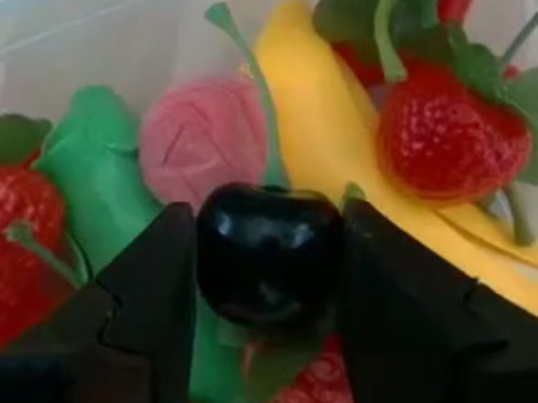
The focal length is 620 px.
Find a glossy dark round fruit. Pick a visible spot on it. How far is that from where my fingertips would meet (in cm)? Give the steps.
Where the fingertips would meet: at (267, 232), depth ~ 11.0 cm
Glossy dark round fruit: at (269, 231), depth ~ 9.5 cm
Forward = object depth - fingertip depth = 9.5 - 11.0 = -1.5 cm
Right of the fingertips ~ -0.1 cm
Down from the fingertips ~ -0.3 cm
Distance = sqrt(forward**2 + right**2 + down**2) = sqrt((-1.5)**2 + (-0.1)**2 + (-0.3)**2) = 1.5 cm
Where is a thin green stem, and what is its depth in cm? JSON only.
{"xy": [273, 158], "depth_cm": 11.1}
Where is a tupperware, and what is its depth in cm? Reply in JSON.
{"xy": [77, 20], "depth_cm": 17.6}
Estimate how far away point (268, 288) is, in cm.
9.4
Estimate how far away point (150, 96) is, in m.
0.168
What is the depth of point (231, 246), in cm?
9.5
